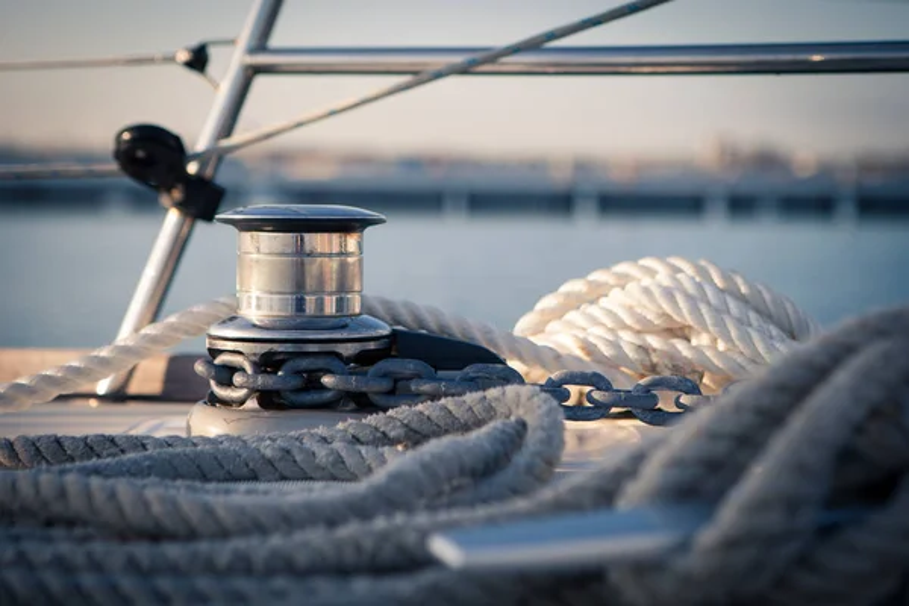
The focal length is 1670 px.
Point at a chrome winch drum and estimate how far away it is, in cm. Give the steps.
Position in the image: (300, 285)
Endpoints: (296, 206), (303, 352)
Size in pixels = √((303 - 296)² + (352 - 206)²) = 146 px
True size ≈ 8.1 cm
Depth = focal length · true size / size in pixels = 1670 · 8.1 / 146 = 92.7 cm
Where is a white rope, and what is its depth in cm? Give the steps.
Position in the image: (670, 321)
Endpoints: (524, 315), (815, 327)
Size in pixels = √((815 - 524)² + (327 - 315)²) = 291 px
True size ≈ 18.1 cm
Depth = focal length · true size / size in pixels = 1670 · 18.1 / 291 = 103.9 cm
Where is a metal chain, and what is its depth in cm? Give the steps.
Position in the image: (432, 385)
Endpoints: (196, 367), (709, 399)
Size in pixels = √((709 - 196)² + (399 - 367)²) = 514 px
True size ≈ 27.9 cm
Depth = focal length · true size / size in pixels = 1670 · 27.9 / 514 = 90.6 cm
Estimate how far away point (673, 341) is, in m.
1.024
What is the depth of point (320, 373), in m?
0.911
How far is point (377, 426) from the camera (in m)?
0.819
